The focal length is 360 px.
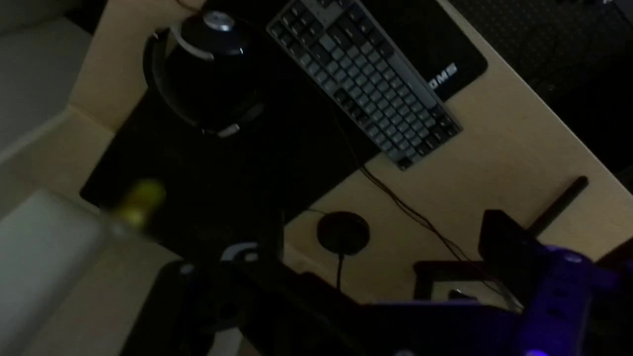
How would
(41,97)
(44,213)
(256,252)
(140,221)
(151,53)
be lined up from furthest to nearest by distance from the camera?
(41,97) > (44,213) > (140,221) > (151,53) > (256,252)

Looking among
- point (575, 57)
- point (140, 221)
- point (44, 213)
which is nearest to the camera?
point (140, 221)

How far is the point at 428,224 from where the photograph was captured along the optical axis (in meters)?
0.791

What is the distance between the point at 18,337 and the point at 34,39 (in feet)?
3.497

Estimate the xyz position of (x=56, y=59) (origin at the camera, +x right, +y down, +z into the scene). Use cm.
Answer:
(-90.0, -41.7, 125.6)

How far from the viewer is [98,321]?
30.81 inches

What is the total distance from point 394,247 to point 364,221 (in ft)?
0.339

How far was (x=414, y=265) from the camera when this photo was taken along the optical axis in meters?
0.868

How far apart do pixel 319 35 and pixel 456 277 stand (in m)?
0.614

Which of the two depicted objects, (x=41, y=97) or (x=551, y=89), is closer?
(x=41, y=97)

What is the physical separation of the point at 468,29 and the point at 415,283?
59.8cm

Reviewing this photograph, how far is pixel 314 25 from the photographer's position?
563mm

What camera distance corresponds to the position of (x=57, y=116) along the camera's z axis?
0.754 meters

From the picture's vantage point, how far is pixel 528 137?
659 mm

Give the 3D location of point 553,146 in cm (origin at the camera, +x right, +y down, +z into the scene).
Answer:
(43.1, -6.0, 66.3)

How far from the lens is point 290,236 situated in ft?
2.836

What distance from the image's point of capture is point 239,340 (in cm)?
91.8

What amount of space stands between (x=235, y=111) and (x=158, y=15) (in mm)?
200

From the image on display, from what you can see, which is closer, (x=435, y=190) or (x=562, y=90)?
(x=435, y=190)

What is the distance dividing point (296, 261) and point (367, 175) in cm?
30.8

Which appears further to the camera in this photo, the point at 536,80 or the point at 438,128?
the point at 536,80

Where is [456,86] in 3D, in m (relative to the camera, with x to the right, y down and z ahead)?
(0.235, -0.157, 0.612)

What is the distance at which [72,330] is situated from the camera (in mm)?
753
